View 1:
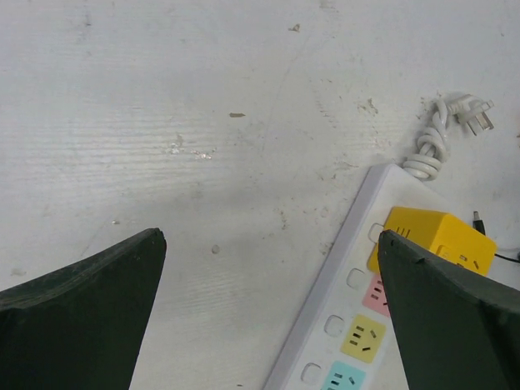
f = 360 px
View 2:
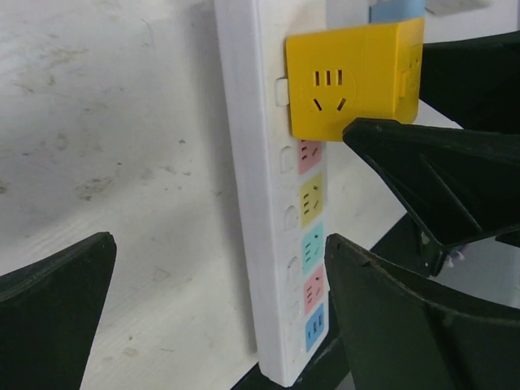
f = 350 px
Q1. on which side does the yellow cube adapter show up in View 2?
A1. right

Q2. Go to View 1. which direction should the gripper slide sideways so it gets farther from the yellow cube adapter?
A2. left

